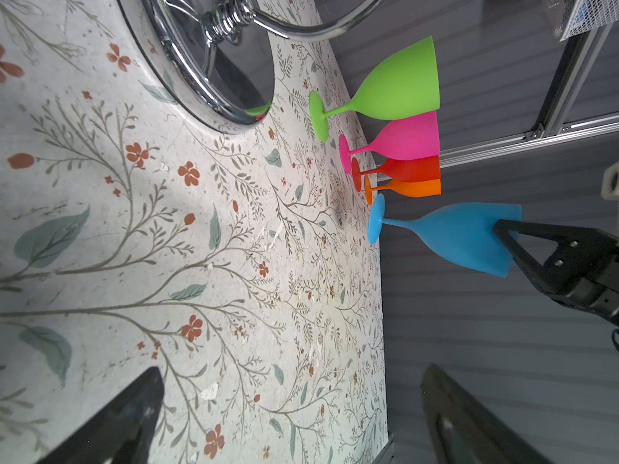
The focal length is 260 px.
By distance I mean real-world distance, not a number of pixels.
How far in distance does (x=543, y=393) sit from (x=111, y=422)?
81.4 centimetres

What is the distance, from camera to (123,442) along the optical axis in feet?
0.230

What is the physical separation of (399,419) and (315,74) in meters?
0.766

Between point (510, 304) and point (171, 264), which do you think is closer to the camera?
point (171, 264)

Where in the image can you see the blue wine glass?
(458, 236)

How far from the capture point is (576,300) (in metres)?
0.247

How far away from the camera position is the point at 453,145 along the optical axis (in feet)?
2.733

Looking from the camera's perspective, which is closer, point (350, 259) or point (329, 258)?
point (329, 258)

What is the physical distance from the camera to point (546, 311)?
0.640 metres

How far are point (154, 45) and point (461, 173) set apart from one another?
89.0 centimetres

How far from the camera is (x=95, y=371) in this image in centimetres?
11.3

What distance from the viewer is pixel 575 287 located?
0.810 feet

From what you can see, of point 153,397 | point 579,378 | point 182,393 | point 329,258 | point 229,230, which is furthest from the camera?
point 579,378

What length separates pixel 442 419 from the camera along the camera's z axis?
0.280ft

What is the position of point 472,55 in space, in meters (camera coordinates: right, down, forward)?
(0.350, -0.357, 0.590)

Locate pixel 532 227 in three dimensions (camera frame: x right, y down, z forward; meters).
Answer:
(0.234, -0.004, 0.292)

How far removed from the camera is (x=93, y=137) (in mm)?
122

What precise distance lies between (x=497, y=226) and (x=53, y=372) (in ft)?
1.281
